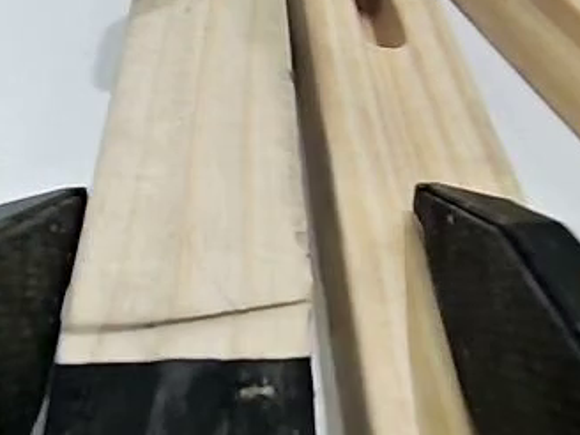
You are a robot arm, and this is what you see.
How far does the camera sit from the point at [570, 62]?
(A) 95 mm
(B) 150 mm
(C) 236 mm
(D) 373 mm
B
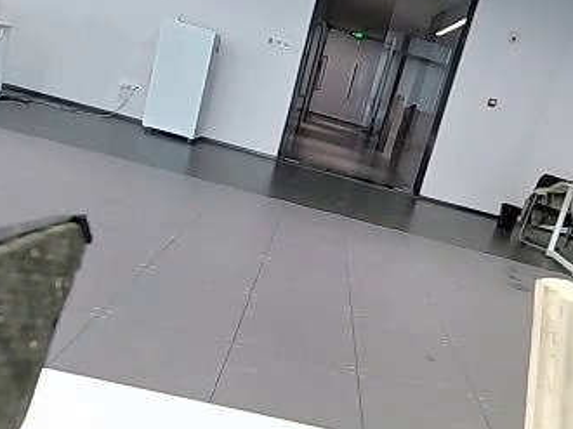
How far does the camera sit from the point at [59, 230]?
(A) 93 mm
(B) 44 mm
A
